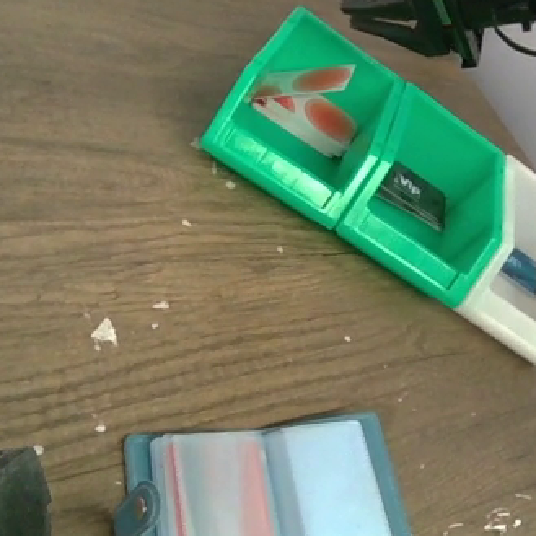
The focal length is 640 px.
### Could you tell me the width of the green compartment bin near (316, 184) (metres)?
About 0.120 m.

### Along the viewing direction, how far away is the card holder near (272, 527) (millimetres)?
About 343 mm.

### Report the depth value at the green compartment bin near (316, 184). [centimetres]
About 48.8 cm.

